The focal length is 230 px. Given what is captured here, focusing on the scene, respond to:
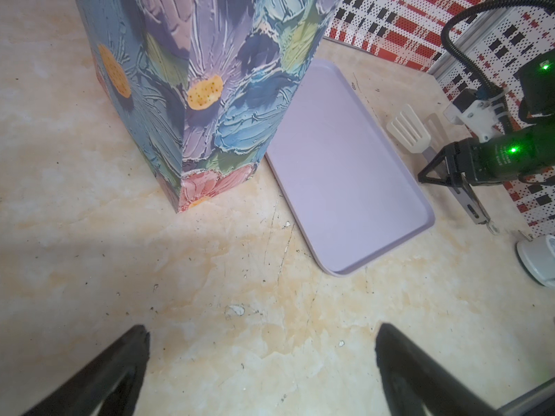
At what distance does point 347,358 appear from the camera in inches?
10.50

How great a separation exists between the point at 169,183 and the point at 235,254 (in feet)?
0.333

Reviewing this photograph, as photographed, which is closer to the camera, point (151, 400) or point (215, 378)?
point (151, 400)

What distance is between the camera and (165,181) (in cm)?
23.7

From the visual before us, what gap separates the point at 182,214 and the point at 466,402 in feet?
0.832

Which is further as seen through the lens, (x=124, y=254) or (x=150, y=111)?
(x=124, y=254)

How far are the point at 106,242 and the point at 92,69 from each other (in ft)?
0.744

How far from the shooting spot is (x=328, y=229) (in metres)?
0.329

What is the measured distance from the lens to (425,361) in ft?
0.250

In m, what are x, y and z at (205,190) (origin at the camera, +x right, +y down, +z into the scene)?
(-0.079, -0.018, 0.250)

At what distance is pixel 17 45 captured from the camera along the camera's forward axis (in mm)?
260

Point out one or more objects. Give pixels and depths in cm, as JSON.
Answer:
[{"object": "flat lavender tray", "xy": [339, 162], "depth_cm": 39.6}, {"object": "paper bag", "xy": [198, 108], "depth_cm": 14.8}]

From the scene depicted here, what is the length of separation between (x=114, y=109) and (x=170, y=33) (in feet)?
0.745

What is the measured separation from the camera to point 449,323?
13.71 inches

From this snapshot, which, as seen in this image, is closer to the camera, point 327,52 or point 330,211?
point 330,211

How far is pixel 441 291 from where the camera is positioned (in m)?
0.369

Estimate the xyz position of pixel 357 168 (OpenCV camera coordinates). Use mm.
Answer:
(134, -63, 407)

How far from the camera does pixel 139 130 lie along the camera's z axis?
0.204 m
